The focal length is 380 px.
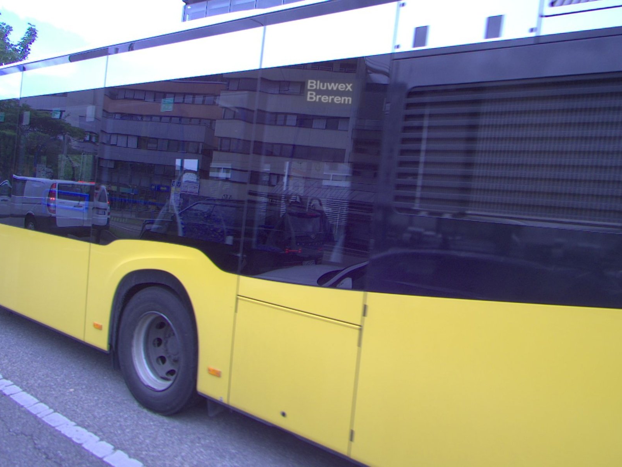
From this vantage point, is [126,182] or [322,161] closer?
[322,161]

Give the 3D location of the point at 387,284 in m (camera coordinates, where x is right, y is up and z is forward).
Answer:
(0.39, -0.25, 1.92)

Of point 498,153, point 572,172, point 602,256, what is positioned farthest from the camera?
point 498,153

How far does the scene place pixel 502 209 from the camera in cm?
176

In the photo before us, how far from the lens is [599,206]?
61.5 inches

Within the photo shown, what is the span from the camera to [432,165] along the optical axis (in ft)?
6.57

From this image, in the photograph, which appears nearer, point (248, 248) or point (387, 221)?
point (387, 221)

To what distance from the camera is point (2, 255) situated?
169 inches

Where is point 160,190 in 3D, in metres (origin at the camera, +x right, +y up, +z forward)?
(-2.47, 0.67, 6.55)

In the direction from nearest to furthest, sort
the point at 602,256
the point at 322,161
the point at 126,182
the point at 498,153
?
1. the point at 602,256
2. the point at 498,153
3. the point at 322,161
4. the point at 126,182

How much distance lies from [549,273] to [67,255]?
380 cm

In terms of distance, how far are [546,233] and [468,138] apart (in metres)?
0.58

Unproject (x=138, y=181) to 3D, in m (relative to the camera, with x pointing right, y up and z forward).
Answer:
(-3.04, 0.88, 7.06)

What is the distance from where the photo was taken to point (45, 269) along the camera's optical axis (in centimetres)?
380

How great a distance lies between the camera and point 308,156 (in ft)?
16.5

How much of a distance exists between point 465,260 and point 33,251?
4.09 m

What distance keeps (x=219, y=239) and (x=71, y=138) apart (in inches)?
213

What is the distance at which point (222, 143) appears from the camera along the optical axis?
5.46 meters

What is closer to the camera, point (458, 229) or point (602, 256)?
point (602, 256)

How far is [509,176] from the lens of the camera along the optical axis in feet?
5.73

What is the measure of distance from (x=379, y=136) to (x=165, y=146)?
502 centimetres

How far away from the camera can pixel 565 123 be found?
1.61 meters

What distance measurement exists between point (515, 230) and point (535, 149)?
1.28 feet
